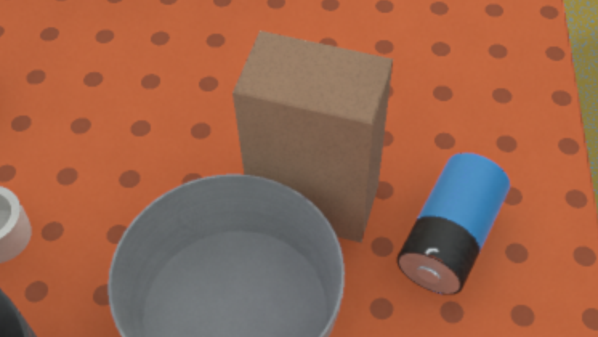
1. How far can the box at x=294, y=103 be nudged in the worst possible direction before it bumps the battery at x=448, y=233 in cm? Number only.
2.1
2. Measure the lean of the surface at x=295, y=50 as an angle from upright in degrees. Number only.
90
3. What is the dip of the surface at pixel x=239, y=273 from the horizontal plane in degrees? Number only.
0
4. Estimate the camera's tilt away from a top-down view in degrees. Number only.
34
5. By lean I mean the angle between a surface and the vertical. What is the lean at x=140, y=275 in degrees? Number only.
12
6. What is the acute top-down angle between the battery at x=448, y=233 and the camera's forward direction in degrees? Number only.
30
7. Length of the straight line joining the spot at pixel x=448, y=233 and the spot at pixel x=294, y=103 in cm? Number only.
9.7
